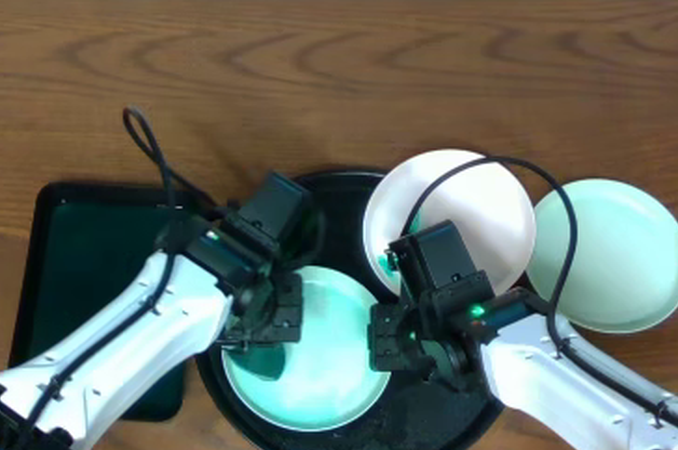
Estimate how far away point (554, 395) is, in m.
0.557
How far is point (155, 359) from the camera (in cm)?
52.3
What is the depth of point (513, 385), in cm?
60.6
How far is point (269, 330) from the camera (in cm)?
76.6
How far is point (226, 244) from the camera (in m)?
0.607
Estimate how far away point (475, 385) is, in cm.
66.2
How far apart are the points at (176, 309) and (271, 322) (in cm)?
22.7
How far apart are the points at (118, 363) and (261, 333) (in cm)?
28.3
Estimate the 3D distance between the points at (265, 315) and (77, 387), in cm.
28.1
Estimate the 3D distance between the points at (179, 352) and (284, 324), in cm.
22.1
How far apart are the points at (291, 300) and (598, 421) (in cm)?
31.5
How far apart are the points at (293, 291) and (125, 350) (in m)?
0.289
